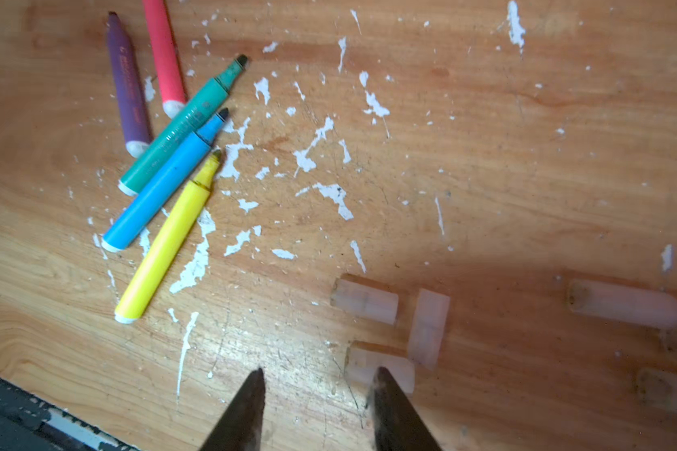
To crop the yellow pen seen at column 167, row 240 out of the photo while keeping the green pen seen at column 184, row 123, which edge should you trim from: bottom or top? bottom
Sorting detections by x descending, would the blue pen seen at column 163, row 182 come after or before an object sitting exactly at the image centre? after
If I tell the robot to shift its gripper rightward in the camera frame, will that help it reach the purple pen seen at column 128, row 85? no
